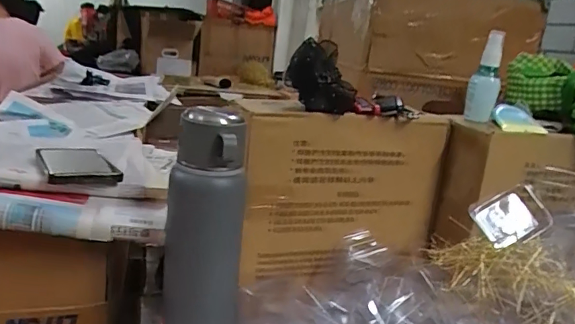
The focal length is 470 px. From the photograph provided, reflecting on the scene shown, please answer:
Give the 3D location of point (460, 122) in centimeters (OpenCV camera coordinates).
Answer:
(23.9, -5.5, 65.0)

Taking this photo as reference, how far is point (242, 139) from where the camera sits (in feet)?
1.551

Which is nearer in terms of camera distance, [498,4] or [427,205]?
[427,205]

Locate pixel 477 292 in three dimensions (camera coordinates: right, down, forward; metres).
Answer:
(0.216, 0.148, 0.533)

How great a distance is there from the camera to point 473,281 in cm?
53.9

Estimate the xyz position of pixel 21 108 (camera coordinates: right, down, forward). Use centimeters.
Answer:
(-52.9, -10.6, 93.7)

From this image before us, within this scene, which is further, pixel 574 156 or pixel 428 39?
pixel 428 39

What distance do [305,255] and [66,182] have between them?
1.016 ft

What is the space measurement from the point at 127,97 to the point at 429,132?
3.395 ft

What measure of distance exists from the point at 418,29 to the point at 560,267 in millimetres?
483

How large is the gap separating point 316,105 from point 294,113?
0.031m

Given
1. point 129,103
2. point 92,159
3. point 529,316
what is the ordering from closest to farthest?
point 529,316, point 92,159, point 129,103

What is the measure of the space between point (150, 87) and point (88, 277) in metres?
1.081

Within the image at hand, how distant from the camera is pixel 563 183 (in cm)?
62.3

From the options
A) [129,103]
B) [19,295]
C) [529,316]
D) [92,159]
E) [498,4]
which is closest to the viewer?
[529,316]

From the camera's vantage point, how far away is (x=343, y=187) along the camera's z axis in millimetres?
618

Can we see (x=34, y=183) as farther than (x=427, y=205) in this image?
No

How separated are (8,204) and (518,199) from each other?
1.989 ft

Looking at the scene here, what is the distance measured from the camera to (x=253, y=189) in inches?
22.83

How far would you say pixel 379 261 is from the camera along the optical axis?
647mm

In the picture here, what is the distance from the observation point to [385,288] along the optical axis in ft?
1.932

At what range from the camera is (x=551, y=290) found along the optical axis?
494 mm

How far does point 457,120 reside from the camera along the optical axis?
655mm
